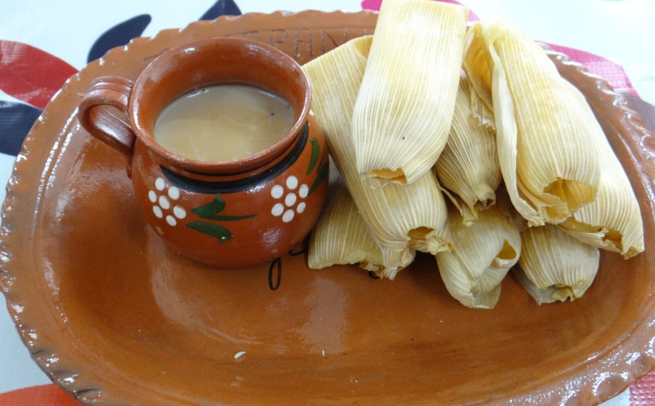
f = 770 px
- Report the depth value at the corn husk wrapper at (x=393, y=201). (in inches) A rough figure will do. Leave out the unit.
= 15
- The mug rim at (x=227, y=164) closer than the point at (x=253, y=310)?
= Yes
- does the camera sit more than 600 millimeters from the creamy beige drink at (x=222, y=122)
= No
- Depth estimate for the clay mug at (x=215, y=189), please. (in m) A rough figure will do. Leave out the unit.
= 0.36
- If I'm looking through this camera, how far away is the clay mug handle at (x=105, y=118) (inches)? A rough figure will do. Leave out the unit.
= 15
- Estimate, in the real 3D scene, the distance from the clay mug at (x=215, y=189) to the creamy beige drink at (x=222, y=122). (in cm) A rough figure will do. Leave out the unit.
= 5
